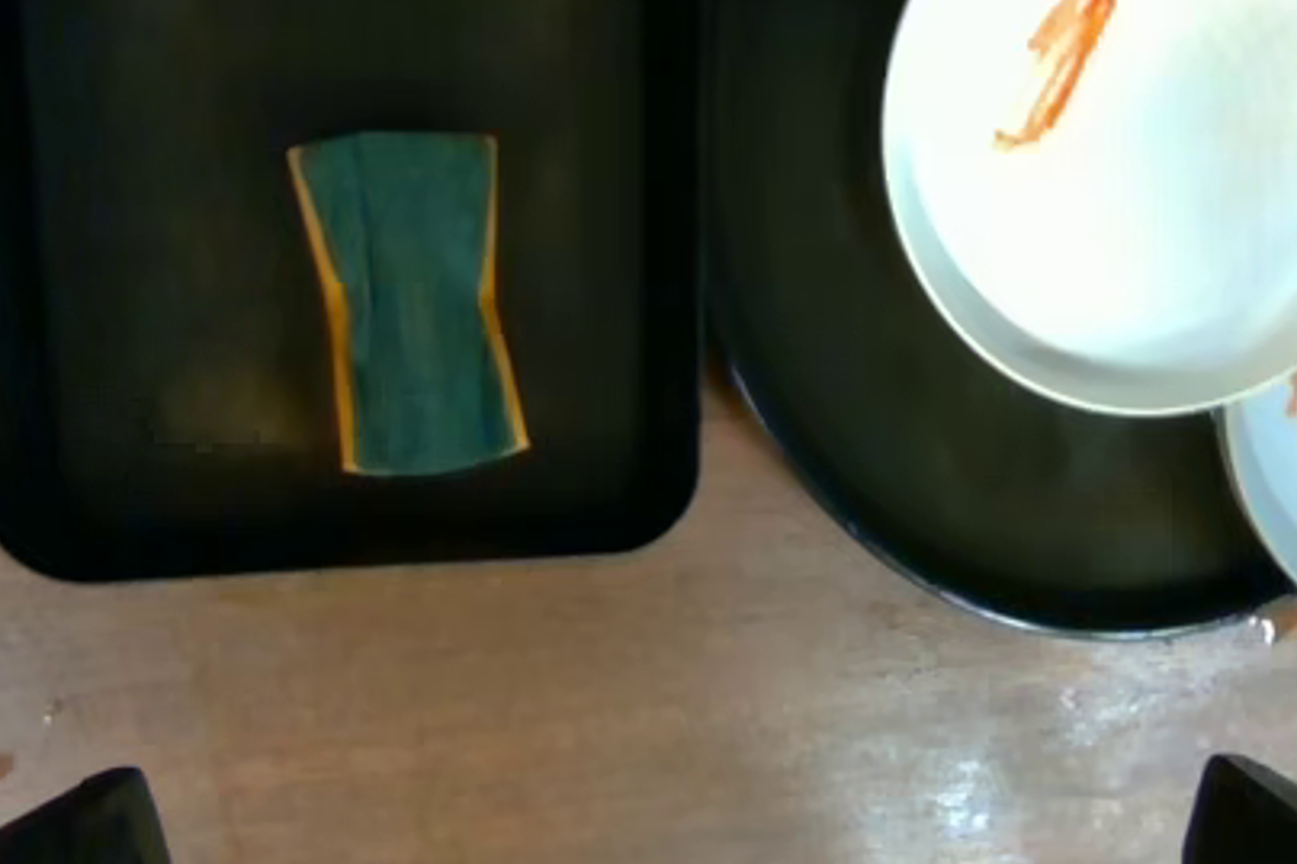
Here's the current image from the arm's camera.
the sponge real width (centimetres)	4.5
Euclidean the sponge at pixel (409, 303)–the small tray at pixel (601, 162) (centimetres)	7.7
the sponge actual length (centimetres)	9.1
